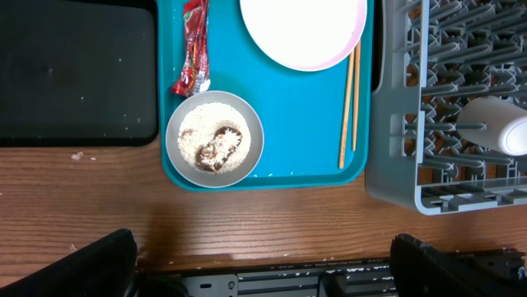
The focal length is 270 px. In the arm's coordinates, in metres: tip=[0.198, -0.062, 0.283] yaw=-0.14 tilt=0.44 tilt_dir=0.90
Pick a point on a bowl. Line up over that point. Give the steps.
Bowl: pixel (206, 180)
Where the gripper would land: (216, 159)
Error right in the image: about -0.014 m
Error up in the image: about -0.025 m
Image right, in the arm's axes = (cos(yaw), sin(yaw)) = (cos(-0.14), sin(-0.14)) = (0.990, -0.140)
Image up, in the arm's axes = (-sin(yaw), cos(yaw)) = (0.140, 0.990)
Move = error right * image right + error up * image up = -0.014 * (0.990, -0.140) + (-0.025) * (0.140, 0.990) = (-0.017, -0.023) m
Target = tip + move = (0.198, -0.062) + (-0.017, -0.023) = (0.181, -0.085) m
Length of the move = sqrt((-0.017)^2 + (-0.023)^2) = 0.029 m
Lined up before the move (within 0.02 m)? 0.029 >= 0.02, so no
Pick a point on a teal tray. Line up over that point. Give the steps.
Teal tray: pixel (295, 98)
Where the gripper would land: (216, 159)
Error right in the image: about 0.116 m
Error up in the image: about 0.085 m
Image right, in the arm's axes = (cos(yaw), sin(yaw)) = (cos(-0.14), sin(-0.14)) = (0.990, -0.140)
Image up, in the arm's axes = (-sin(yaw), cos(yaw)) = (0.140, 0.990)
Move = error right * image right + error up * image up = 0.116 * (0.990, -0.140) + 0.085 * (0.140, 0.990) = (0.127, 0.068) m
Target = tip + move = (0.198, -0.062) + (0.127, 0.068) = (0.325, 0.006) m
Length of the move = sqrt(0.127^2 + 0.068^2) = 0.144 m
Lined up before the move (within 0.02 m)? 0.144 >= 0.02, so no
